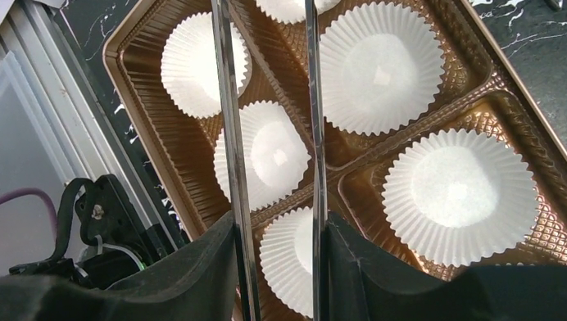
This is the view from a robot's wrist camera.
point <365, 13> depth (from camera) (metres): 0.20
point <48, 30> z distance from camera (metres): 0.37
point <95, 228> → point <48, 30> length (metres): 0.21
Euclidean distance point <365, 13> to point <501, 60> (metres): 0.08
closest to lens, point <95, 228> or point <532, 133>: point <532, 133>
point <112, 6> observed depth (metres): 0.33
